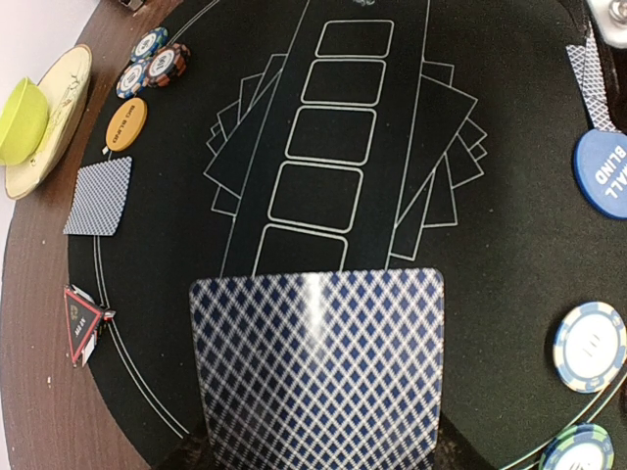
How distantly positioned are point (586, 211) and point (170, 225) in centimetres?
23.2

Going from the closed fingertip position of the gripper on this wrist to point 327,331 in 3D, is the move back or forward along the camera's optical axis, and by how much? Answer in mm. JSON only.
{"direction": "back", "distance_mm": 23}

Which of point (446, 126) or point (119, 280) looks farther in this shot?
point (119, 280)

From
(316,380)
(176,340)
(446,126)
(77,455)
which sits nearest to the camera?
(316,380)

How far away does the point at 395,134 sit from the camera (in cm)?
15.8

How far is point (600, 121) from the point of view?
12.2 cm

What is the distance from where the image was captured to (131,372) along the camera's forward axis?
0.19 metres

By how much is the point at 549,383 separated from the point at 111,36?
0.51 metres

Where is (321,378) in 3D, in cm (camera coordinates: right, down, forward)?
(0.0, 2.9, 6.9)

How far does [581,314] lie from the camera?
112 mm

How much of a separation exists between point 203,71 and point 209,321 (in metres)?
0.21

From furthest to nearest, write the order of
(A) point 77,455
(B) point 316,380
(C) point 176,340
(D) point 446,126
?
1. (A) point 77,455
2. (C) point 176,340
3. (D) point 446,126
4. (B) point 316,380

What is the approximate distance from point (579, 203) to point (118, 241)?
28.4 centimetres

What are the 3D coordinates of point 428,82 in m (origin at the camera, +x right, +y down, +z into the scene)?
(0.057, -0.088, 0.157)

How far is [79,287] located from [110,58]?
0.26 m

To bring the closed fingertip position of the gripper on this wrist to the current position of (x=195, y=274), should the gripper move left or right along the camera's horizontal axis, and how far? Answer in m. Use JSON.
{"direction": "left", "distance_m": 0.074}

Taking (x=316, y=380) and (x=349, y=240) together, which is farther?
(x=349, y=240)

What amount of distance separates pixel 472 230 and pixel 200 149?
0.545 feet

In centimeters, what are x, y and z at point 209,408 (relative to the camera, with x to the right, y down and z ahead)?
(-2.6, 3.8, 6.7)

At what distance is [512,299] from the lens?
12.9 cm

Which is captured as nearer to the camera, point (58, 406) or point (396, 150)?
point (396, 150)

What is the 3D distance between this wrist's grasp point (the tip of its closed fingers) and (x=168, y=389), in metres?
0.13

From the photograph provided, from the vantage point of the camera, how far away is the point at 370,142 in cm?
16.2

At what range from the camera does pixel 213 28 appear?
8.67 inches

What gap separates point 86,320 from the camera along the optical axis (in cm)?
19.4

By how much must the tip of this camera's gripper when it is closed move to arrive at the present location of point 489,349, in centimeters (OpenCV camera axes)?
(7.3, -0.7, 3.5)

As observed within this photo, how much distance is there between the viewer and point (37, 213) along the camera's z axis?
270mm
